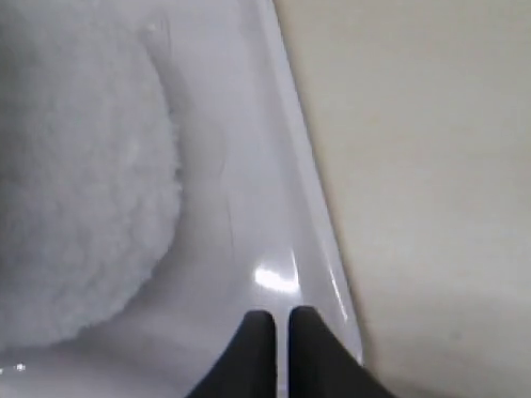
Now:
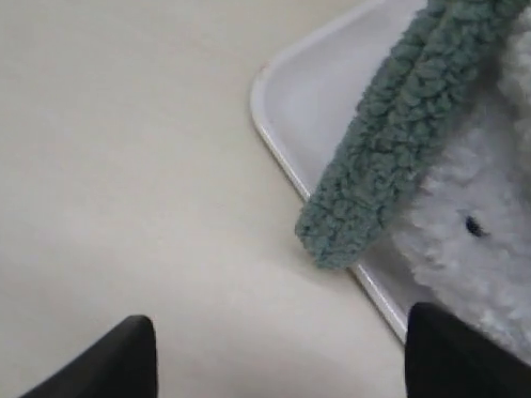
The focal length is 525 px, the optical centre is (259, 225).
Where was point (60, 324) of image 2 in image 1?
out of view
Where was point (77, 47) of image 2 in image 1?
out of view
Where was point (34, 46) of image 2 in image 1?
out of view
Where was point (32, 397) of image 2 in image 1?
on the gripper
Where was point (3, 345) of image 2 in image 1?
out of view
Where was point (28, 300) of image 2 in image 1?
out of view
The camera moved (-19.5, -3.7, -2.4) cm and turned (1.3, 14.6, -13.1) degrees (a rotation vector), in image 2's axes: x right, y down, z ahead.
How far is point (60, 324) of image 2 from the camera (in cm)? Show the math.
In image 1: out of view, so can't triangulate
Depth by eye ~ 24.4 cm
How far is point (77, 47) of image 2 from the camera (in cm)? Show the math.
In image 1: out of view, so can't triangulate
Depth by eye ~ 28.0 cm
